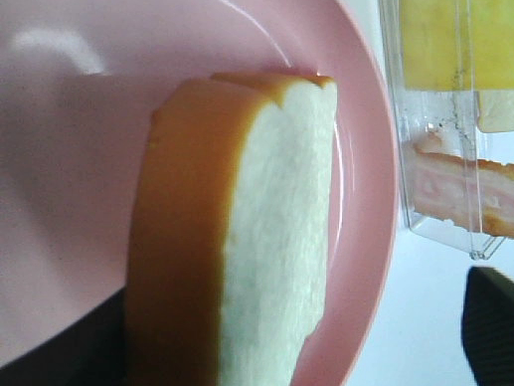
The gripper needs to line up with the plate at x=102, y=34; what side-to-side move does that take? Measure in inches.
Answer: 2.5 inches left
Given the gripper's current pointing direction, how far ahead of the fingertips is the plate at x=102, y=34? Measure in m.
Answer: 0.055 metres
